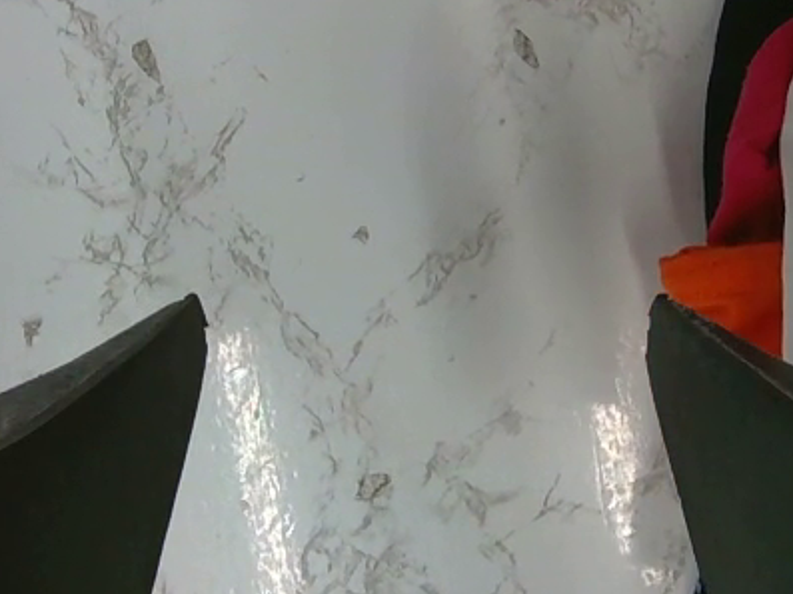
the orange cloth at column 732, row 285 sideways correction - Right 7.9 cm
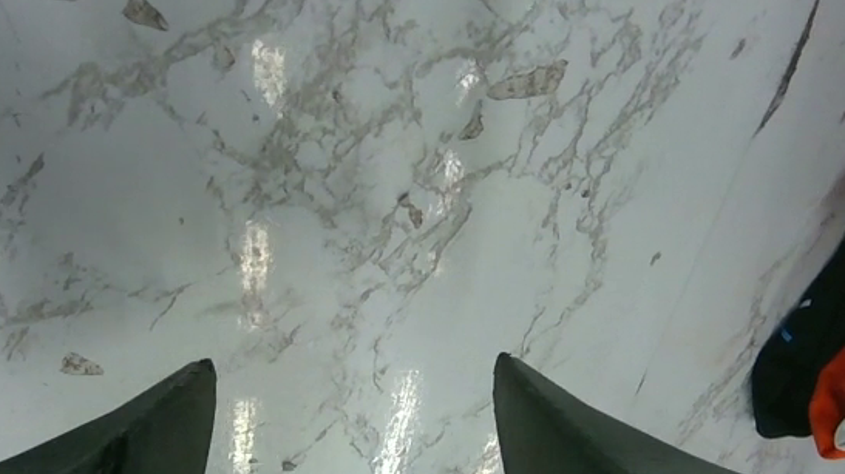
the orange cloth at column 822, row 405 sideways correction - Right 24.3 cm
